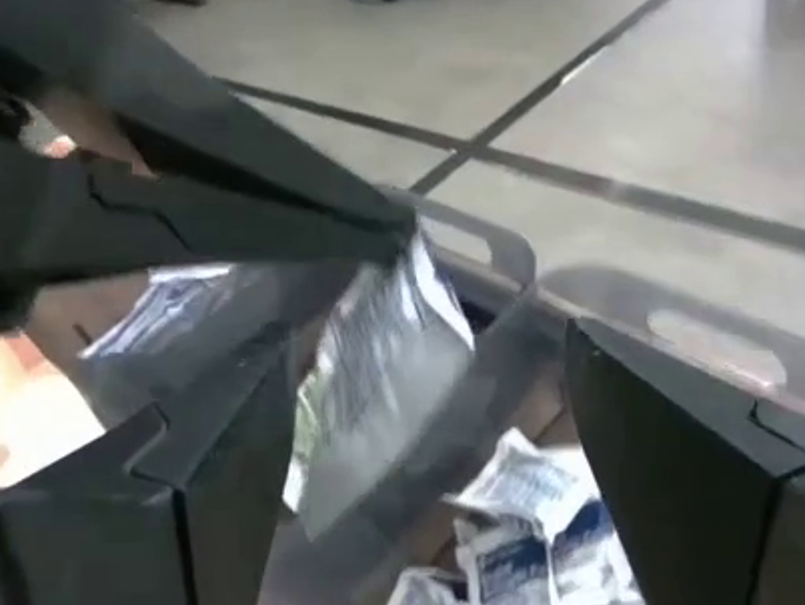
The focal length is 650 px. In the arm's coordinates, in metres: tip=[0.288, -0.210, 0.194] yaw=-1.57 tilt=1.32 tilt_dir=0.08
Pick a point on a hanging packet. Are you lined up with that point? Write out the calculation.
Hanging packet: at (373, 357)
Spot straight below the gripper: (448, 352)
Offset right in the picture: about -0.011 m
Offset up in the picture: about -0.004 m
Picture right, in the arm's axes = (cos(yaw), sin(yaw)) = (cos(-1.57), sin(-1.57)) = (0.001, -1.000)
Picture up, in the arm's axes = (-sin(yaw), cos(yaw)) = (1.000, 0.001)
Move = offset right * picture right + offset up * picture up = -0.011 * (0.001, -1.000) + (-0.004) * (1.000, 0.001) = (-0.004, 0.011) m
Target = tip + move = (0.288, -0.210) + (-0.004, 0.011) = (0.284, -0.199) m
Distance to move = sqrt((-0.004)^2 + 0.011^2) = 0.012 m
Lined up (within 0.02 m)? 0.012 < 0.02, so yes
